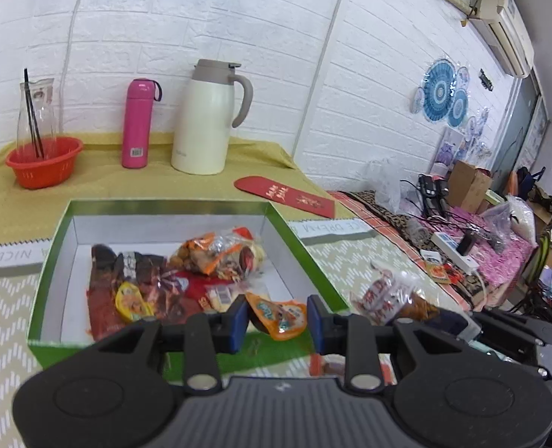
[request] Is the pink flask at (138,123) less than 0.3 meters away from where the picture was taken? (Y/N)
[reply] N
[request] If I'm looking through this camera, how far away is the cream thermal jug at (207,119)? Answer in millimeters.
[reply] 552 millimeters or so.
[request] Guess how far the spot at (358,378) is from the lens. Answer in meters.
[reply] I'd estimate 0.059 meters.
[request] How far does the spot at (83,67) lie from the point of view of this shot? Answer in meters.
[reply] It's about 0.435 meters away.
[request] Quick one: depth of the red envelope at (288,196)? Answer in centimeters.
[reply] The camera is 60.7 centimeters from the red envelope at (288,196).
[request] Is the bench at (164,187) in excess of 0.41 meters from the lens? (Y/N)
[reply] Y
